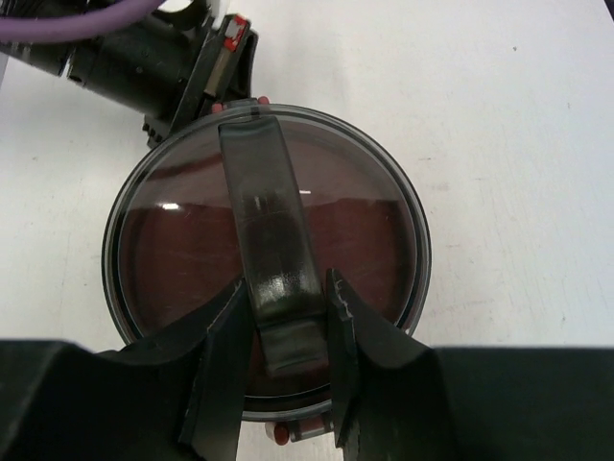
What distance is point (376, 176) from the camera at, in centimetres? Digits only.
16.9
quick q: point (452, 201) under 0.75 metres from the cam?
yes
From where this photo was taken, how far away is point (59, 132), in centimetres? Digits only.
34.7
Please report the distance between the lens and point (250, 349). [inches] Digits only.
5.5
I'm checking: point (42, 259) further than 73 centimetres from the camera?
no
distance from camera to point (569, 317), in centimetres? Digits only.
30.7
